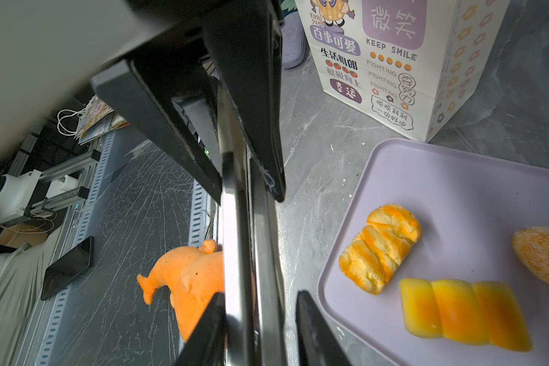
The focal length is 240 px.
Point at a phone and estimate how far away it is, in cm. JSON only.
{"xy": [74, 263], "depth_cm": 57.9}
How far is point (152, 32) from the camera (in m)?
0.072
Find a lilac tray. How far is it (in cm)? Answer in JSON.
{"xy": [473, 197], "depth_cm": 30.7}
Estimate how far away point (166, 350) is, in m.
0.397
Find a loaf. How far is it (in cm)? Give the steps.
Position in the image: (370, 260)
Edge pixels: (354, 283), (406, 210)
Span in pixels = √((406 - 354)² + (283 - 210)²) = 90 px
Actual span ≈ 10.6 cm
Distance from the camera = focal length × actual span / span in pixels = 240 × 10.6 / 90 = 28.3 cm
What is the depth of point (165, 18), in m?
0.071
